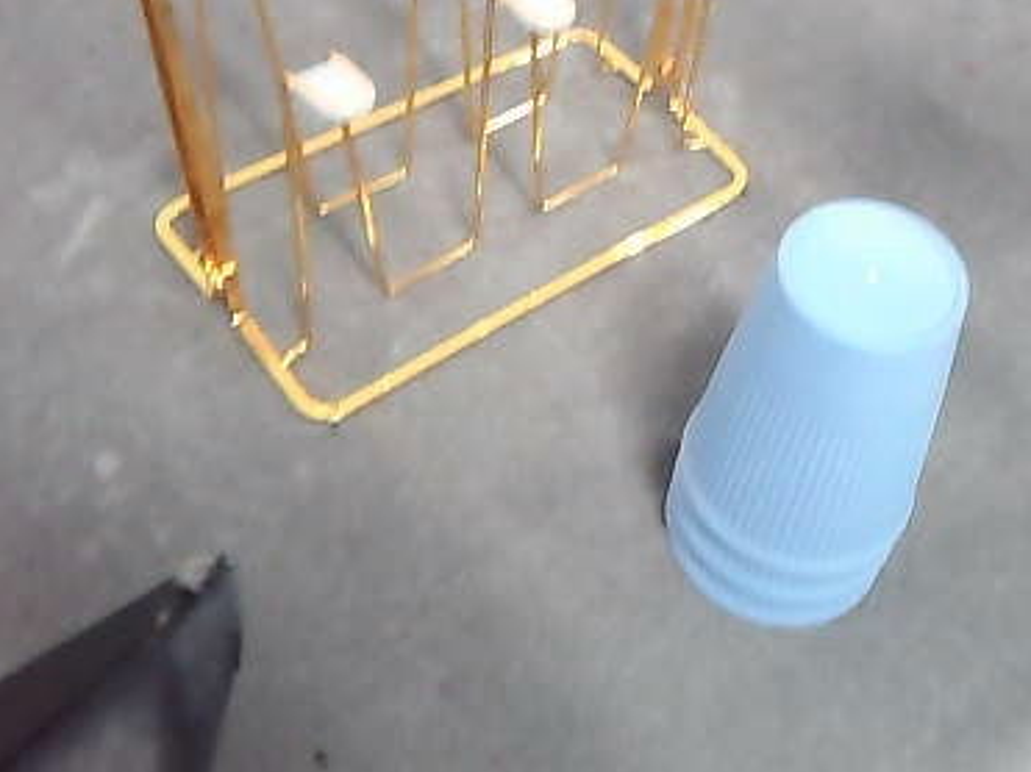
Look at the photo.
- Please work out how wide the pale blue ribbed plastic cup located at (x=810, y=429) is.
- ~3 in
